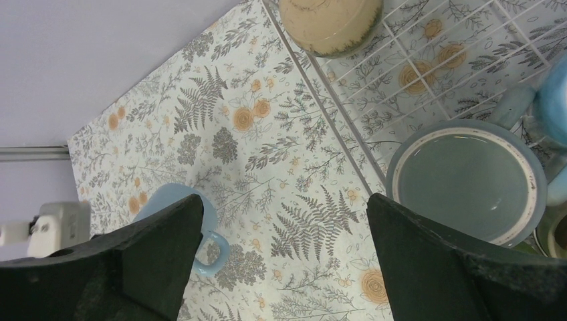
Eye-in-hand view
Towing the light blue mug at pixel (205,270) and the grey-blue mug at pixel (465,177) away from the lens together, is the grey-blue mug at pixel (465,177) the trailing one?

yes

With x counting up from the image's left edge, would assigning the light blue mug at pixel (205,270)'s x to the grey-blue mug at pixel (465,177) by mistake give an x that is too small or too large?

too small

From the viewpoint of someone looking back toward the camera, is the grey-blue mug at pixel (465,177) on their left or right?

left

If the photo were a map with north at the top, would the grey-blue mug at pixel (465,177) be south of the light blue mug at pixel (205,270)?

no

In a re-render with exponential distance fog, which would show stronger contrast, the light blue mug at pixel (205,270) or the grey-blue mug at pixel (465,177)?

the grey-blue mug

